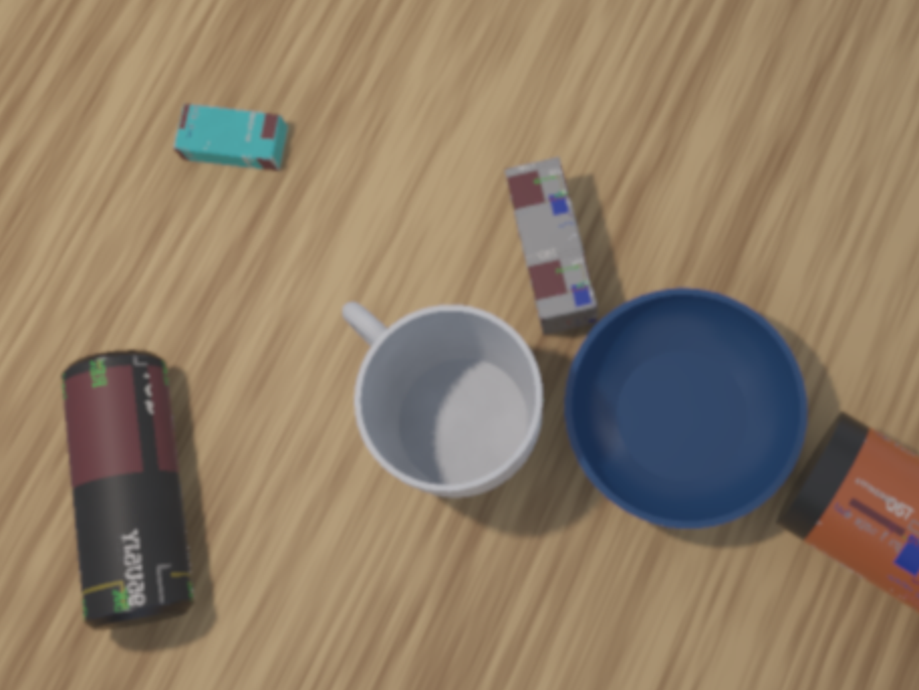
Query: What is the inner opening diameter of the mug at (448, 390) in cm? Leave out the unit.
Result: 8
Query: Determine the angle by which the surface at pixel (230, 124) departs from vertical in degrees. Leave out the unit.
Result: 90
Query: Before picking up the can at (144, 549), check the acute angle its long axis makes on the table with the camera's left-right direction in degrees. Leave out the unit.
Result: 80
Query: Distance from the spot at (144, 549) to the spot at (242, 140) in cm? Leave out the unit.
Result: 23
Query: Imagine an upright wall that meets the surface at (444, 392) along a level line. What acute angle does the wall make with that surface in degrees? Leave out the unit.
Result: 90
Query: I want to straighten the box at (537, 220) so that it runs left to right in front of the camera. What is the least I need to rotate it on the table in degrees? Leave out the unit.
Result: 78
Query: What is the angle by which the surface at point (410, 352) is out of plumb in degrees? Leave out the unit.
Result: 6
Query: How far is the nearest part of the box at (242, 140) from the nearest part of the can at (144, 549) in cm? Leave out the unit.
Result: 12
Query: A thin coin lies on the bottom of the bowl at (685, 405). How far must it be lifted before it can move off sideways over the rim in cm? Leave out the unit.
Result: 3
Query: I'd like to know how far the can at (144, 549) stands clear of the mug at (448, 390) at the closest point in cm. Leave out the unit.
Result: 10
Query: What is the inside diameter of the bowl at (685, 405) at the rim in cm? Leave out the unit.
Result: 12
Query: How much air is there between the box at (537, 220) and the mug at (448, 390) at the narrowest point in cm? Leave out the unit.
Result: 2
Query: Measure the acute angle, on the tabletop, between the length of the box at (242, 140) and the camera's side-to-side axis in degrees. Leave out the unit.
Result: 9
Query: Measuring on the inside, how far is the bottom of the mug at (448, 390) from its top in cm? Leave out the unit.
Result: 8
